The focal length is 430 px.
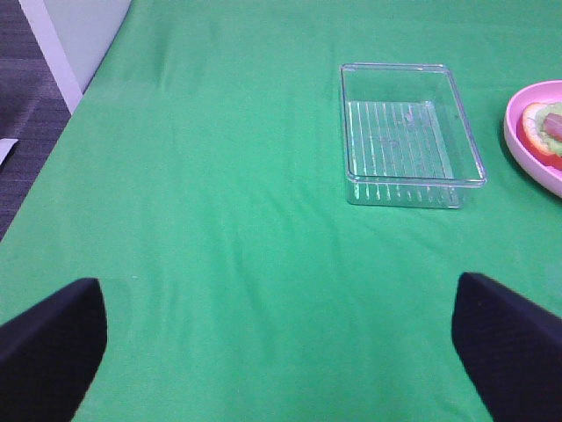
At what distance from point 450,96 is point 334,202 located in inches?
7.94

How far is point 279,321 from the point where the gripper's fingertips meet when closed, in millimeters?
267

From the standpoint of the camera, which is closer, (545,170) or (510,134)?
(545,170)

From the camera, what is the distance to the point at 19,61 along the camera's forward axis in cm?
192.1

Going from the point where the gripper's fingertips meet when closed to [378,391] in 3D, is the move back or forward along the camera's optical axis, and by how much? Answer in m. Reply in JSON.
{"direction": "forward", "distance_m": 0.220}

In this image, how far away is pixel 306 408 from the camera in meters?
0.332

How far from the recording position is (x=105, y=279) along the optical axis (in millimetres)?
400

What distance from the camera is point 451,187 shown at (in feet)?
1.519

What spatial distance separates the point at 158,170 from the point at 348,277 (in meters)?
0.240

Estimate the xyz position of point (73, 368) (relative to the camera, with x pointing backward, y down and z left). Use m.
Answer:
(-0.103, 0.042, 0.048)

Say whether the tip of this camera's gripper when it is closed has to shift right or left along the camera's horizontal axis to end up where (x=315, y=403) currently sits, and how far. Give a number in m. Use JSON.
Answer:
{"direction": "right", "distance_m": 0.028}

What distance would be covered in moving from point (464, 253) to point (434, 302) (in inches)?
2.60

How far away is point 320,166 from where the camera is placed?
0.493m

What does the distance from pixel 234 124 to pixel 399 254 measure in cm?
25.5

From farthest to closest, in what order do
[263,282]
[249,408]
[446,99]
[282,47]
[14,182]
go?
1. [14,182]
2. [282,47]
3. [446,99]
4. [263,282]
5. [249,408]

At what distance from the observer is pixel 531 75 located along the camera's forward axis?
0.610 m

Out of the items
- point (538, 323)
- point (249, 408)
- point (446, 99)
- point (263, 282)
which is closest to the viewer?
point (538, 323)

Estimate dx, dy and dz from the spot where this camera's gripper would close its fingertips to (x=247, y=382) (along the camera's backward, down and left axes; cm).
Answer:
(-22.3, 11.9, 2.5)

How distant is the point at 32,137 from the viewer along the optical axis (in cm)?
161.2

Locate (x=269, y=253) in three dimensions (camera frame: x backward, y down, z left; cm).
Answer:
(-41.9, 6.0, 1.0)

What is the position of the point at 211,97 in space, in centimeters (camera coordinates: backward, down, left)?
(-57.3, -12.4, 9.0)

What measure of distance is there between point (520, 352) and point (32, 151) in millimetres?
1754

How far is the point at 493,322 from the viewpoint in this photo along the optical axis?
102mm

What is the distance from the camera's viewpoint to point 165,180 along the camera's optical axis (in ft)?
1.567

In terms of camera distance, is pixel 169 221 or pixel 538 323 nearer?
pixel 538 323

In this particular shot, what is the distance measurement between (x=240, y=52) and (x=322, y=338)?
438 millimetres

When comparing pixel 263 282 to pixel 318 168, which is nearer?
pixel 263 282
